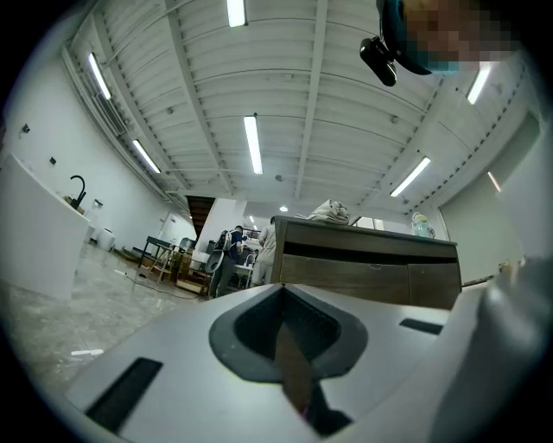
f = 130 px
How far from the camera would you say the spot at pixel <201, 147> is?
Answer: about 2.49 m
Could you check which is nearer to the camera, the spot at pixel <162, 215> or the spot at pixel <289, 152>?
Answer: the spot at pixel <289, 152>
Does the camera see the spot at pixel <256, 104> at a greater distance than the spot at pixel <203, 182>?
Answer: no
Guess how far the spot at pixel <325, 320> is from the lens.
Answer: about 0.07 m
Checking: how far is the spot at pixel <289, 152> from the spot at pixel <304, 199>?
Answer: about 1.46 m
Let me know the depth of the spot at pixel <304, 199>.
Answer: about 3.57 m
